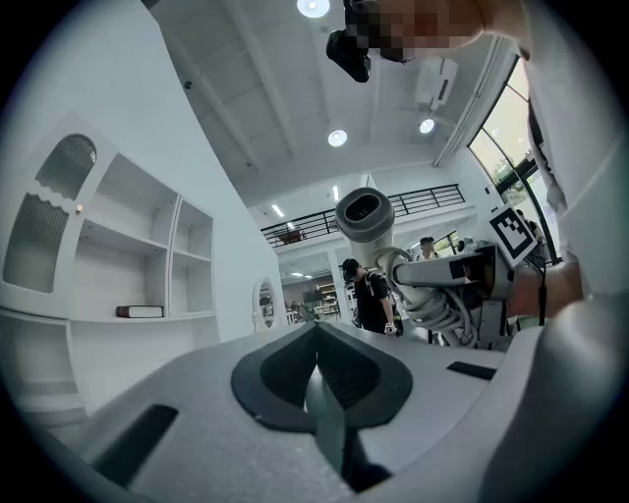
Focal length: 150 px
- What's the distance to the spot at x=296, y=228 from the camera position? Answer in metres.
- 4.55 meters
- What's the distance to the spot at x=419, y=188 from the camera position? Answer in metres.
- 4.48 meters
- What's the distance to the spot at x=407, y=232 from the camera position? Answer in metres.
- 4.10 meters
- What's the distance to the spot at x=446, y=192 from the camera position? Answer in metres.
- 4.08 meters
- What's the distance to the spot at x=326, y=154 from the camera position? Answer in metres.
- 4.79 meters
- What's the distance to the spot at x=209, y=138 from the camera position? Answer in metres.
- 3.22 meters
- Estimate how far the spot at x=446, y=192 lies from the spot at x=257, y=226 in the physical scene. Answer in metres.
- 6.19 meters
